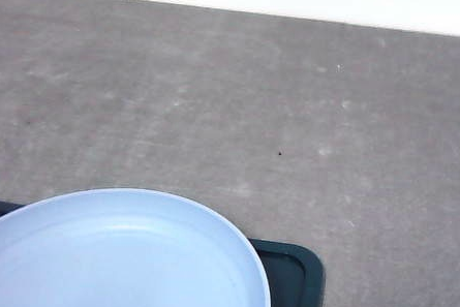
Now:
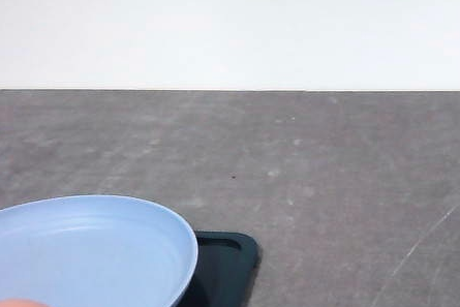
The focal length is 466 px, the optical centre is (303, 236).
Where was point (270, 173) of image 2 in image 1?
[320, 151]
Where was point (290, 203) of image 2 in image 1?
[348, 199]
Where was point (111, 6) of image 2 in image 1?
out of view
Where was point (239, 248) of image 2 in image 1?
[302, 269]
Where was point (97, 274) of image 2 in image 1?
[150, 295]
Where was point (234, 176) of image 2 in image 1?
[280, 152]
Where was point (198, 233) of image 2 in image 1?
[254, 243]
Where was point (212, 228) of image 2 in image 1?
[266, 234]
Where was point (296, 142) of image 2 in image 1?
[345, 104]
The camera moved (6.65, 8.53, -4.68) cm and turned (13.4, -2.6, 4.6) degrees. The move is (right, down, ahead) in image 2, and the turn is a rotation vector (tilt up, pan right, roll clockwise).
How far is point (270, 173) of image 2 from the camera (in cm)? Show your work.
Same point in image 1: (320, 151)
Lens distortion: small
With the camera's turn undone = (320, 151) rotated by (-13.4, 2.6, -4.6) degrees = (338, 259)
Shift in y = 259 - 173 = 86 px
Pixels from centre = 259 - 236 = 23 px
Depth = (focal length × move down - pixels from centre × move ahead) / shift = (466 × 8.53 - 23 × (-4.68)) / 86 = (3974.98 - (-107.64)) / 86 = 4082.62 / 86 = 47.5 cm
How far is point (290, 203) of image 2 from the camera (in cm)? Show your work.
Same point in image 1: (348, 199)
Lens distortion: small
With the camera's turn undone = (348, 199) rotated by (-13.4, 2.6, -4.6) degrees = (371, 304)
Shift in y = 304 - 203 = 101 px
Pixels from centre = 304 - 236 = 68 px
Depth = (focal length × move down - pixels from centre × move ahead) / shift = (466 × 8.53 - 68 × (-4.68)) / 101 = (3974.98 - (-318.24)) / 101 = 4293.22 / 101 = 42.5 cm
